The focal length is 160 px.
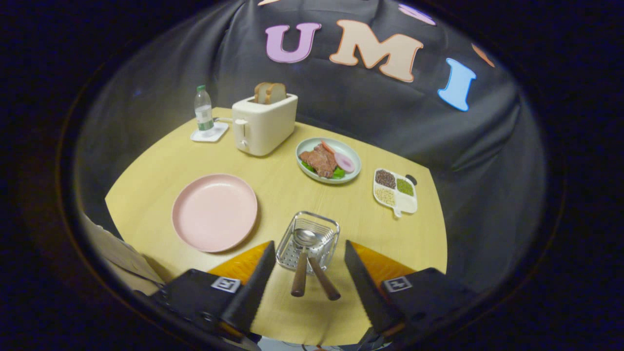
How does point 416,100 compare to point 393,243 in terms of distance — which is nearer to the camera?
point 393,243

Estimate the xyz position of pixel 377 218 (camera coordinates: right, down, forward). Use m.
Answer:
(0.158, 0.108, 0.378)

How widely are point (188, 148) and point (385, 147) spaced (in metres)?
0.80

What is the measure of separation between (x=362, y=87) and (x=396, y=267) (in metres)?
0.66

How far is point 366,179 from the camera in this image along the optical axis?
471 mm

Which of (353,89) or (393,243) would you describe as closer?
(393,243)

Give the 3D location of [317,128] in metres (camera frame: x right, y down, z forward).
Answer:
(0.008, -0.251, 0.630)

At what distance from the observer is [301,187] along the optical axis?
0.41 meters

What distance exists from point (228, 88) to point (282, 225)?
0.88 metres

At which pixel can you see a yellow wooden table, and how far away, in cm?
(273,195), 37.3 cm

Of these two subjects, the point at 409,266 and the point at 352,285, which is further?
the point at 409,266

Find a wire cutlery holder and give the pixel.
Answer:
(308,237)

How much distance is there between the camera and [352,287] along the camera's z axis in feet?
0.81

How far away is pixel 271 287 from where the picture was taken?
0.23m

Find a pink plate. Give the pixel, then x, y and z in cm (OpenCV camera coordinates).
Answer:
(214, 211), at (-22.5, 7.7, 29.9)

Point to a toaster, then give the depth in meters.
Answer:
[263,124], 0.364 meters

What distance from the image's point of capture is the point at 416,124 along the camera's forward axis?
0.52 metres

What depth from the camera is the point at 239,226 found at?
0.29m

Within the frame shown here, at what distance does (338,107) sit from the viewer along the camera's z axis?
1.997ft

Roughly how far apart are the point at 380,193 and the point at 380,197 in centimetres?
1.6

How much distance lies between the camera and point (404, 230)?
363mm
